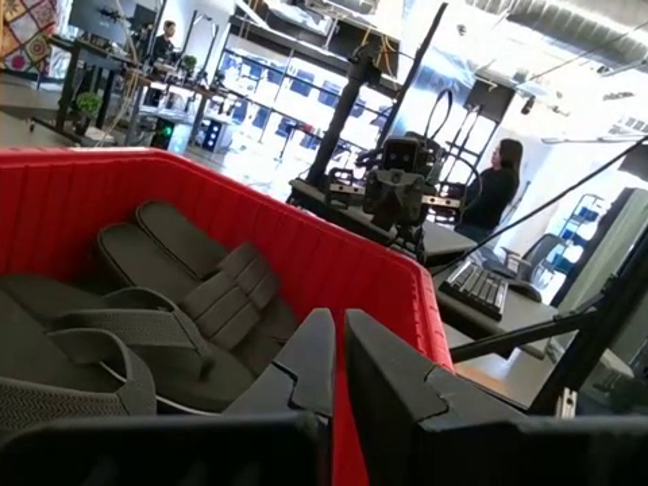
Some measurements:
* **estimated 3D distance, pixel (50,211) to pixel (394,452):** 0.485 metres.
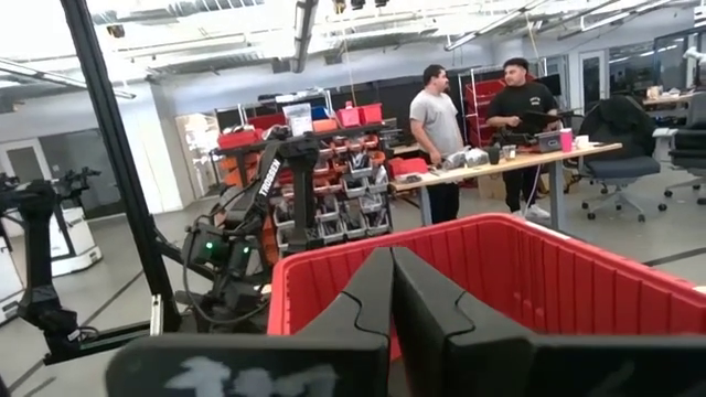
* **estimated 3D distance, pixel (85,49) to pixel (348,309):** 0.910 metres.
